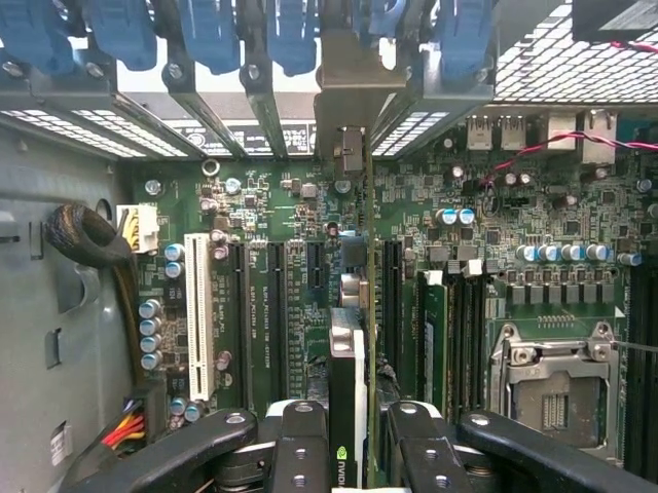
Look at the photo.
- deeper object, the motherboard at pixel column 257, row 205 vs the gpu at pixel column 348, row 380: The motherboard.
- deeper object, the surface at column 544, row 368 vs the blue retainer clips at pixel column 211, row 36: The surface at column 544, row 368.
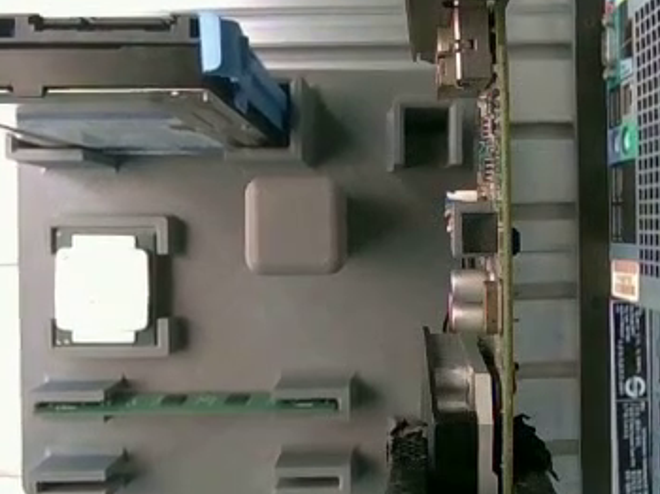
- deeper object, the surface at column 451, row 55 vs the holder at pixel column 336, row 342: The holder at pixel column 336, row 342.
